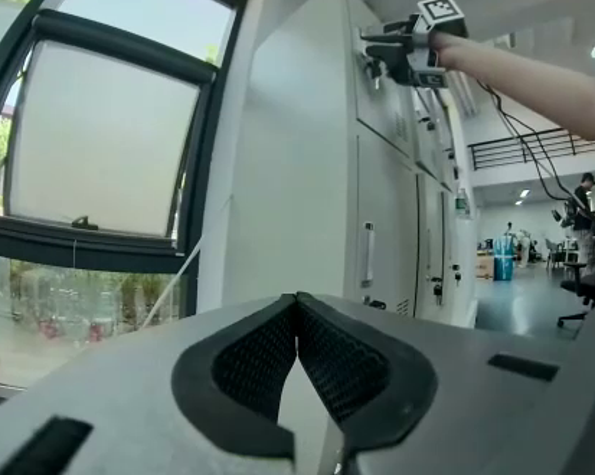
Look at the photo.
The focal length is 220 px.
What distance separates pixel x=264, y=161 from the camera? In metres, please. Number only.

0.493

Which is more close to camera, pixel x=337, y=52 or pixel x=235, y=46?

pixel x=337, y=52

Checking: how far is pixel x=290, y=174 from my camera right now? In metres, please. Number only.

0.415

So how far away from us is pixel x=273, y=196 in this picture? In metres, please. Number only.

0.456

